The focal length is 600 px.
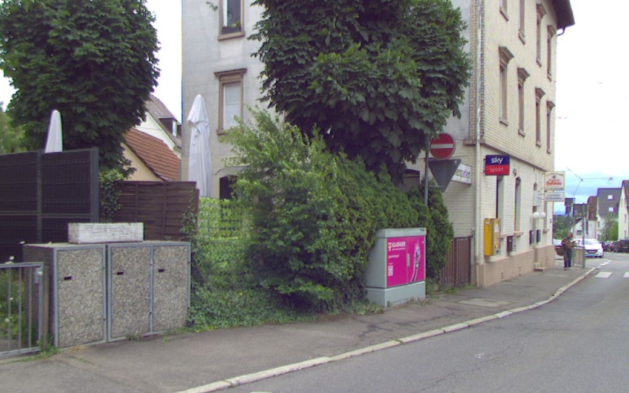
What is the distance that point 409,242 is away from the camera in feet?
41.4

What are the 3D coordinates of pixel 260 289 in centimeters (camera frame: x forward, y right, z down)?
(1007, -91, 152)

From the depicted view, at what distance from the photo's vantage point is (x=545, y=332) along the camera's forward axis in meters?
9.33

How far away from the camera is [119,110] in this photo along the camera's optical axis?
19.9 meters

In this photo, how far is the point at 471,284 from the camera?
1653cm

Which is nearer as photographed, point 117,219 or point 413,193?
point 117,219

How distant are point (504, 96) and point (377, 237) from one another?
10.1 metres

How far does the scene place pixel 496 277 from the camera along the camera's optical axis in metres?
18.0

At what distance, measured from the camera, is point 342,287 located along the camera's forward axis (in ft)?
37.7

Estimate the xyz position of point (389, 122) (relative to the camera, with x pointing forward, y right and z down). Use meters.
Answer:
(12.67, 1.56, -1.48)

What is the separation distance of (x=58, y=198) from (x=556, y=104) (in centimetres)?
2561

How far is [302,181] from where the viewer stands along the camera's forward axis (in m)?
10.4

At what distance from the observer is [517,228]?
21613mm

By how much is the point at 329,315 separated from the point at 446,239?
4.92 m

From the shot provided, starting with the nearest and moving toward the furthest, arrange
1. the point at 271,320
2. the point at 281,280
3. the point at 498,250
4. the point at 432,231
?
the point at 271,320
the point at 281,280
the point at 432,231
the point at 498,250

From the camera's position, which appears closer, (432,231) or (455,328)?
(455,328)

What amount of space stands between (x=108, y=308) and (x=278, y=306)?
3.21 metres

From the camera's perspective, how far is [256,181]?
32.5 ft

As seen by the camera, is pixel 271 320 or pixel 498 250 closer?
pixel 271 320

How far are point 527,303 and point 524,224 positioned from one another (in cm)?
978

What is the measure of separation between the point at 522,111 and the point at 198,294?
16807 mm

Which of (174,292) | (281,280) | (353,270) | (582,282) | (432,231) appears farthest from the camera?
(582,282)

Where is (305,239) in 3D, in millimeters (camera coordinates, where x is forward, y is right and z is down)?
(10412, -163, 720)
